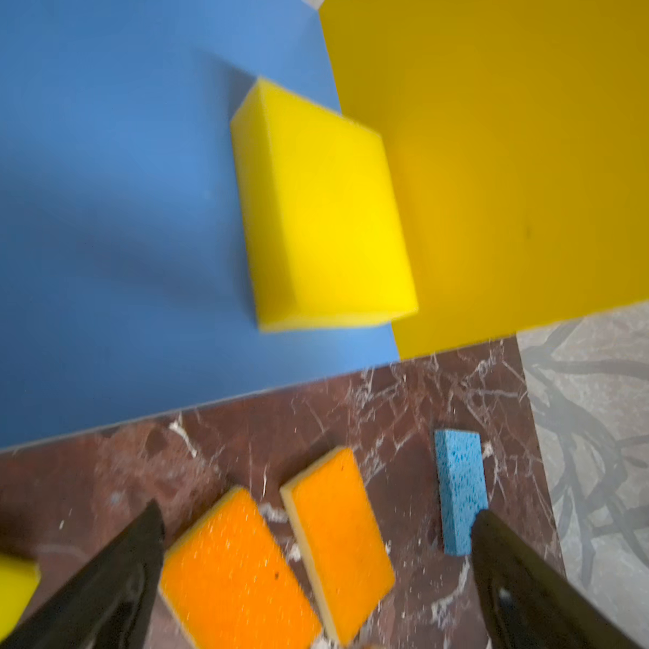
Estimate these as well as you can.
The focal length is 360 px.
Operator: Which way, right or left in the image, would the light blue sponge at pixel (461,465) be shoved if the orange sponge at pixel (230,589) were pushed straight into it?
Robot: right
Operator: Which should a helper touch first if told to work through the objects from left to right in this photo, the orange sponge at pixel (230,589) or the light blue sponge at pixel (461,465)?
Robot: the orange sponge
Operator: Would the orange sponge at pixel (230,589) need a longer hook than the light blue sponge at pixel (461,465) to pull it in to the camera?
Robot: no
